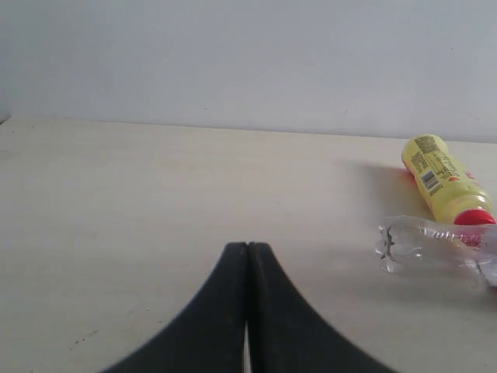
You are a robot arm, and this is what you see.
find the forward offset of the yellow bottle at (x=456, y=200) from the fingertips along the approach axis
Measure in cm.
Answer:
30.4
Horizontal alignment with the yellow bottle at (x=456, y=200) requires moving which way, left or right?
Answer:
right
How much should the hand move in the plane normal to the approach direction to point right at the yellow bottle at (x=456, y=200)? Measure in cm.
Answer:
right: 24.0 / down: 11.8
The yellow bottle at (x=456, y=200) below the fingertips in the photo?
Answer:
no
